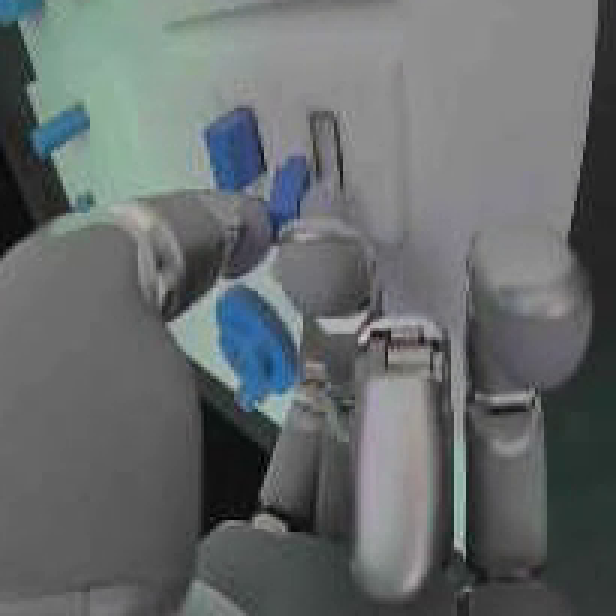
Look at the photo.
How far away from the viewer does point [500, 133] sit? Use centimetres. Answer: 10.5 centimetres.
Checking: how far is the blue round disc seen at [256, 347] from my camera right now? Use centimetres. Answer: 23.1 centimetres.
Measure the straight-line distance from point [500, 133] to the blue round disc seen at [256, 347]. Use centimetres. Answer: 16.1 centimetres.
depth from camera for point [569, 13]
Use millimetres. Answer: 80 millimetres.
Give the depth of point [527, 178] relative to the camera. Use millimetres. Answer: 107 millimetres.
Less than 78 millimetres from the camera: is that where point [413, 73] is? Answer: No.
